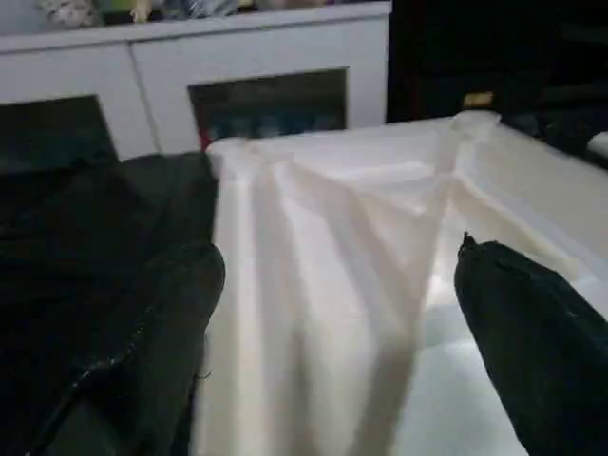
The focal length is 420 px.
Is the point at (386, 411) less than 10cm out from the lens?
nope
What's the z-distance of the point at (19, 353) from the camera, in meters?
From the lens, the point at (19, 353) is about 0.269m away.
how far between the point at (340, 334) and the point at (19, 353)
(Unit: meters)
As the crow flies, the point at (340, 334) to the point at (19, 353) is 0.204m.
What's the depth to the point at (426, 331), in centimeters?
The point at (426, 331) is at a depth of 22.7cm.
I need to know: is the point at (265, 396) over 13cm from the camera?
yep
